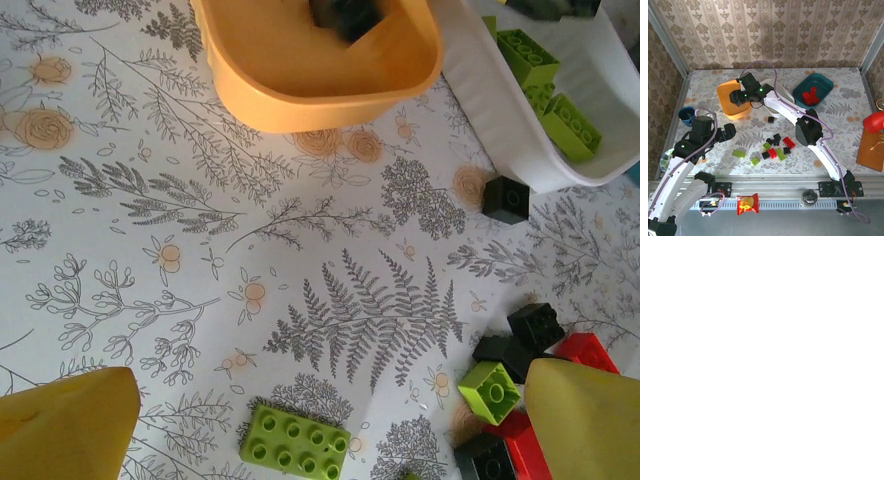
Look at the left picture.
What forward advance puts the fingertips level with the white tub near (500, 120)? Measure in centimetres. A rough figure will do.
26cm.
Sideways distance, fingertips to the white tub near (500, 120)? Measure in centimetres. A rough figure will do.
Right by 14cm.
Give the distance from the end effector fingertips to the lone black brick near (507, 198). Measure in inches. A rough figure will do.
11in.
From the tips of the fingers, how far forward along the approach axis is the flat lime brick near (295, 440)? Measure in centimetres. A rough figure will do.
9cm.
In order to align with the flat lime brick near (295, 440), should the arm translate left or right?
Left.
